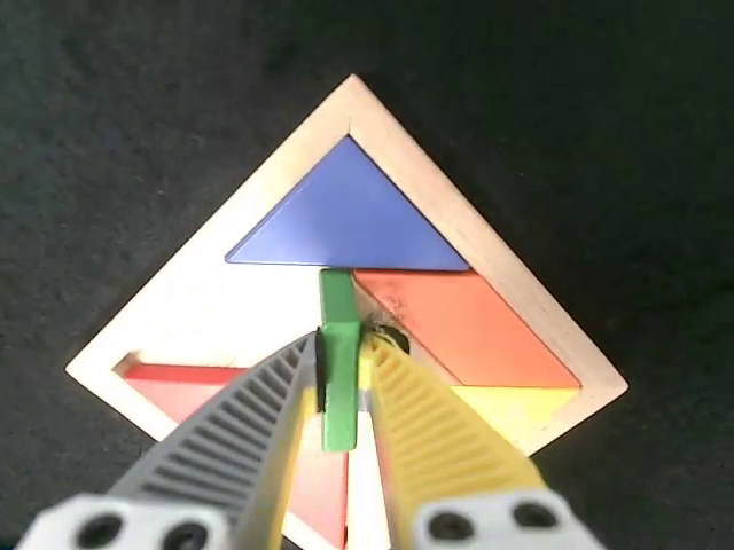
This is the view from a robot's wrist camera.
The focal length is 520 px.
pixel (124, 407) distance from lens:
16 cm
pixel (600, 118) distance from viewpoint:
12 cm
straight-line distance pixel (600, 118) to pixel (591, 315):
5 cm
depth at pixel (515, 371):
15 cm
